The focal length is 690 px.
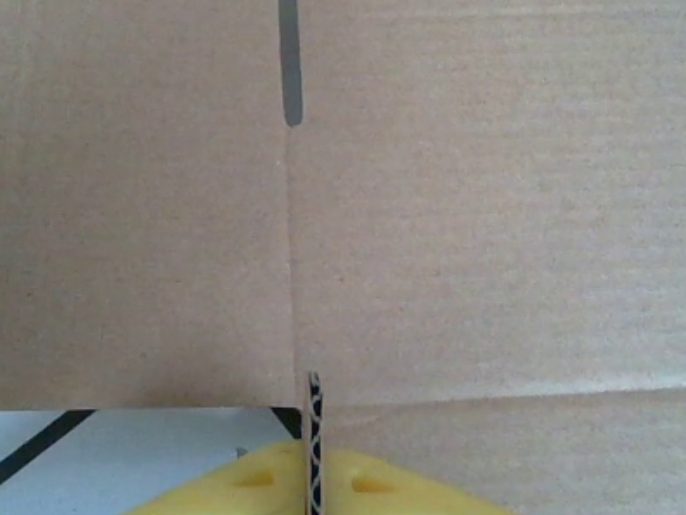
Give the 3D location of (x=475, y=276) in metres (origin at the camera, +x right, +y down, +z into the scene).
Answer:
(0.020, 0.003, 0.105)

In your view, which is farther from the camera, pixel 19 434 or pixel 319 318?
pixel 19 434

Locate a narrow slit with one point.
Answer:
(291,49)

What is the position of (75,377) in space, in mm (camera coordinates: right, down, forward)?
(-40, 18, 102)

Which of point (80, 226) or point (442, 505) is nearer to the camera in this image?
point (442, 505)

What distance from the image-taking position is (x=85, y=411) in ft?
0.45

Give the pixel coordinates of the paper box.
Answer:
(525,162)

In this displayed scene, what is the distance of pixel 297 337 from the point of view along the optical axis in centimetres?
10.2

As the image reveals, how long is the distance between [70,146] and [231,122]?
0.03 metres

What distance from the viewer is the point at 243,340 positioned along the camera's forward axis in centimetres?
10.2

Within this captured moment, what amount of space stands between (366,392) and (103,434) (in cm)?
6.4

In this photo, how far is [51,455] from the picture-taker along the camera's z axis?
0.441 feet

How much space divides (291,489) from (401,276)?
0.04m

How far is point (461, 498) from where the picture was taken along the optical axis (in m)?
0.08

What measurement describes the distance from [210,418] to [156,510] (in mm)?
64

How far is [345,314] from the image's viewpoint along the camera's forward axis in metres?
0.10

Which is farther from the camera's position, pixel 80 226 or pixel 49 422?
pixel 49 422

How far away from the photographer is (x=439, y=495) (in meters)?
0.08

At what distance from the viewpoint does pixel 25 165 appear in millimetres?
107
